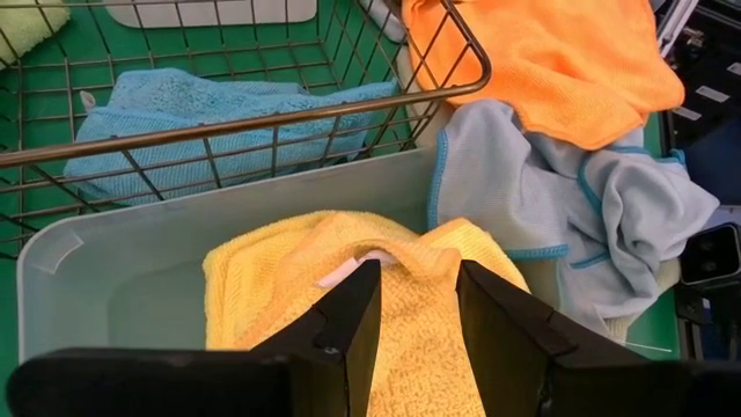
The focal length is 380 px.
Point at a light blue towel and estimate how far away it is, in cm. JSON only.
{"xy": [600, 210], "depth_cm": 29.0}
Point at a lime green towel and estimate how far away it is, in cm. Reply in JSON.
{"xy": [24, 27], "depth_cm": 26.8}
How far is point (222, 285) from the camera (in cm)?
19.5
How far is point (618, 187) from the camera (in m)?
0.275
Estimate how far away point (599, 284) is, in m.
0.269
